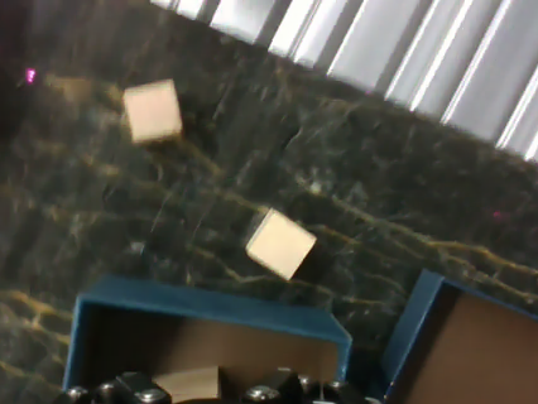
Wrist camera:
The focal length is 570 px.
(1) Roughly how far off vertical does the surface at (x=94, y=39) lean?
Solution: 90°
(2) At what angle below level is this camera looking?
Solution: 85°
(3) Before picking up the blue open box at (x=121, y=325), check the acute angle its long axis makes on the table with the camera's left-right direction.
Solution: 4°
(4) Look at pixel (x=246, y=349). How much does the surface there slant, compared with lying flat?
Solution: 1°
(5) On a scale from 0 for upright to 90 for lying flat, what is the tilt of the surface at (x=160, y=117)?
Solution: 89°
